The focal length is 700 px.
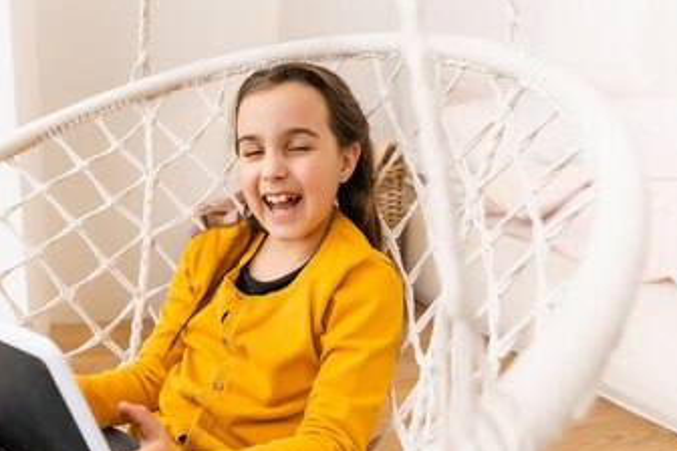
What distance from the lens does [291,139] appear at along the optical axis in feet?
2.46

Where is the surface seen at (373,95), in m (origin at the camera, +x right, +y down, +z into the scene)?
(0.11, -0.43, 2.35)

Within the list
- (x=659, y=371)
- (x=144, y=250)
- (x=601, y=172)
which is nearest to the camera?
(x=601, y=172)

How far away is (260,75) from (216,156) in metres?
1.08

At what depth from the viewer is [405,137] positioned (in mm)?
838

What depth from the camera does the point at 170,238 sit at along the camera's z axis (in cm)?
186

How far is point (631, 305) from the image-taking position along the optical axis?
34cm

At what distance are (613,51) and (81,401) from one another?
2.22 metres

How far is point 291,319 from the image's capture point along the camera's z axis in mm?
716

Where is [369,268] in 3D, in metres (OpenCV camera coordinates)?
(0.03, 0.04, 0.73)

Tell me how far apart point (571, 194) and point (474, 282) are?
34cm

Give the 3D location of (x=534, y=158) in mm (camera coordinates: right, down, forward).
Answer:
(461, -160, 1719)

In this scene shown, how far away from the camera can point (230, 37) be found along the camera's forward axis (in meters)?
1.84

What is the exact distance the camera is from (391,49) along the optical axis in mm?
807

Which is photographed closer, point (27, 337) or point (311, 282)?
point (27, 337)

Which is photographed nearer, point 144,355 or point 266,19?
point 144,355

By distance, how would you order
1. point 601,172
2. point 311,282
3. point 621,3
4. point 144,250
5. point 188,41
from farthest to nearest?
point 621,3, point 188,41, point 144,250, point 311,282, point 601,172

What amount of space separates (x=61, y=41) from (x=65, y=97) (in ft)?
0.44

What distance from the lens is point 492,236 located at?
2.24ft

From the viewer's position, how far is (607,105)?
503 millimetres

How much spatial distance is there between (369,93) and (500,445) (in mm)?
2149

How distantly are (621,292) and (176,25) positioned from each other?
162cm

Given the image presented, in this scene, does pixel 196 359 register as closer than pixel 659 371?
Yes
